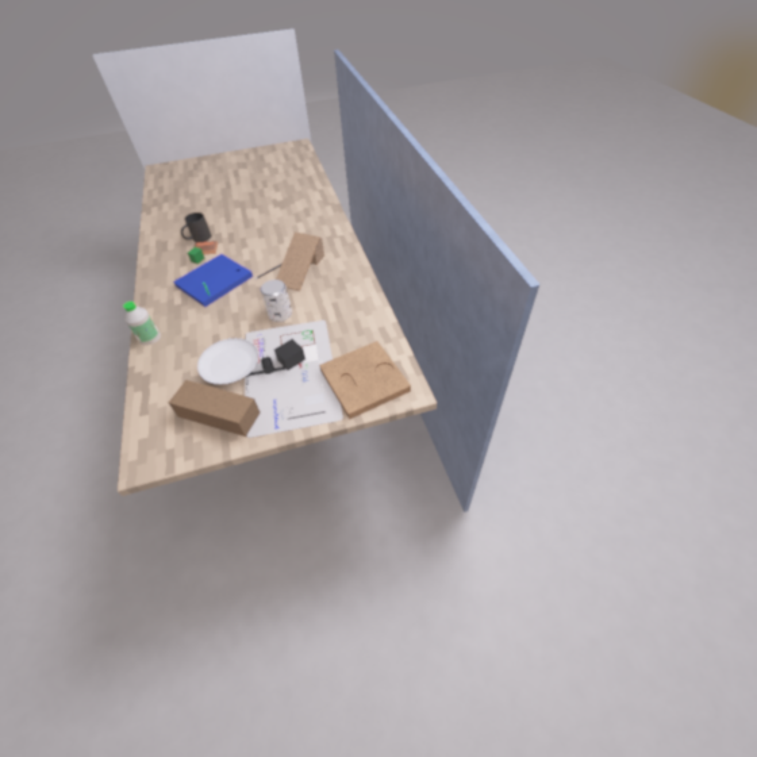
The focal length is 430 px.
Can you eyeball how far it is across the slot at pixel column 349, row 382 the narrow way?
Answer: 2.8 centimeters
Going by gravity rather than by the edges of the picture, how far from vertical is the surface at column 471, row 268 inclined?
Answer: 0°
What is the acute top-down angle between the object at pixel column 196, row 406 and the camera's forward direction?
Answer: 68°
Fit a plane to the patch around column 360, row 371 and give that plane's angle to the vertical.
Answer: 90°
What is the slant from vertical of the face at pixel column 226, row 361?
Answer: 90°
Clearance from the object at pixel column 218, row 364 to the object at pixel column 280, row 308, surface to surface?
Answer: 11.1 centimeters
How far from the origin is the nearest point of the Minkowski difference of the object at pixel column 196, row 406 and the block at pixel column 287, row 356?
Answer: 14.7 centimeters
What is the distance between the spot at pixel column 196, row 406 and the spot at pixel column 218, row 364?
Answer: 19.9 centimeters
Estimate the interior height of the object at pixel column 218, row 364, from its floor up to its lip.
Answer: 1.5 centimeters
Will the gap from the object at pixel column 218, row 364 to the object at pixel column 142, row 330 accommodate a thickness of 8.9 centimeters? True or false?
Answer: true
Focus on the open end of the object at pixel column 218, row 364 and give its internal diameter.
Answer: 16.6 centimeters
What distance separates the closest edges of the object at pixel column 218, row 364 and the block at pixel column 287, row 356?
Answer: 4.8 centimeters
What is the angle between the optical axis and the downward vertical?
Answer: 39°
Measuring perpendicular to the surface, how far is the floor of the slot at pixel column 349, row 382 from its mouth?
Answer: 0.7 centimeters
